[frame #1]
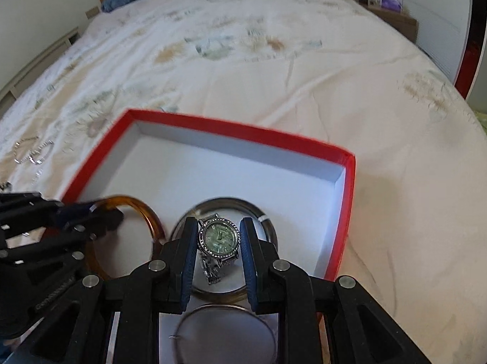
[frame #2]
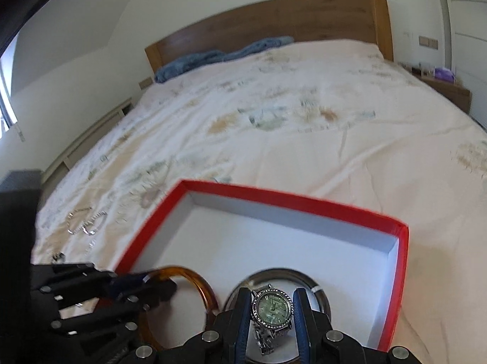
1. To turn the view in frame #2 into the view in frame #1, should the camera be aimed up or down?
Down.
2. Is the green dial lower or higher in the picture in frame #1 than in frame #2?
Higher.
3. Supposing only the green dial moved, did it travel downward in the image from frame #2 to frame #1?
No.
